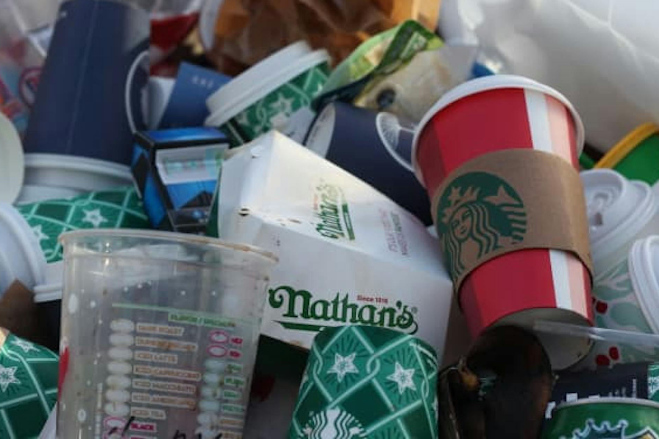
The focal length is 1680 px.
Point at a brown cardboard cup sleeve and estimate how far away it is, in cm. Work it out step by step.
Pixel: (509, 209)
Opposite edges: (436, 221), (583, 196)
Size in the image = sqrt((583 - 436)^2 + (221 - 196)^2) = 149 px
Physical size: about 7.6 cm
Distance = focal length * physical size / size in the image = 1680 * 7.6 / 149 = 85.7 cm
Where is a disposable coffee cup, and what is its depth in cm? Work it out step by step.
Pixel: (502, 217)
Opposite edges: (479, 80), (554, 367)
Size in the image = sqrt((554 - 479)^2 + (367 - 80)^2) = 297 px
Physical size: about 15.5 cm
Distance = focal length * physical size / size in the image = 1680 * 15.5 / 297 = 87.7 cm
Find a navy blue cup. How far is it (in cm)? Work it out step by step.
Pixel: (92, 82)
Opposite edges: (73, 155), (113, 2)
Size in the image = sqrt((113 - 73)^2 + (155 - 2)^2) = 158 px
Physical size: about 10.3 cm
Distance = focal length * physical size / size in the image = 1680 * 10.3 / 158 = 109.5 cm
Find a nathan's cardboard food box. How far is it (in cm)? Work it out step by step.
Pixel: (330, 246)
Opposite edges: (224, 163), (445, 334)
Size in the image = sqrt((445 - 224)^2 + (334 - 163)^2) = 279 px
Physical size: about 14.4 cm
Distance = focal length * physical size / size in the image = 1680 * 14.4 / 279 = 86.7 cm
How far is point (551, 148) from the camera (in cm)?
88.7
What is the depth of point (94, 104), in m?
1.092
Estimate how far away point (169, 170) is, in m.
1.014
